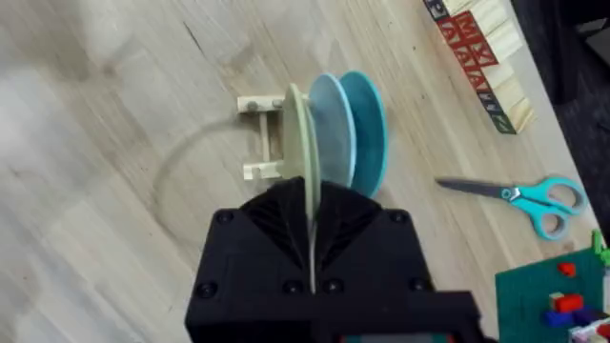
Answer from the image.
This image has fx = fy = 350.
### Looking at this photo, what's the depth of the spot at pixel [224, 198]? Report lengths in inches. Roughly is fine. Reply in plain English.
The z-distance from the camera to the spot at pixel [224, 198] is 15 in.

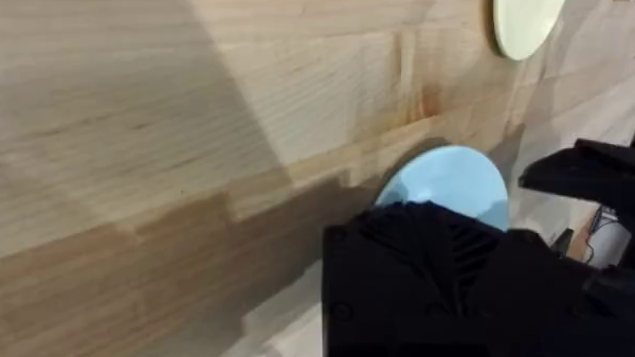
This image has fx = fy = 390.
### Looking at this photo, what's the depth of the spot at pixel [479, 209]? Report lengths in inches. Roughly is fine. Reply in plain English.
The z-distance from the camera to the spot at pixel [479, 209] is 9 in.

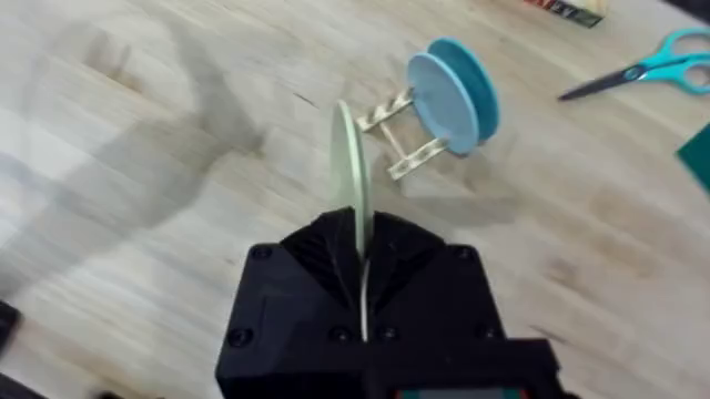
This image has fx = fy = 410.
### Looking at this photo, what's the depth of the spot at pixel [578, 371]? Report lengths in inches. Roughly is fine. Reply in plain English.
The z-distance from the camera to the spot at pixel [578, 371] is 19 in.

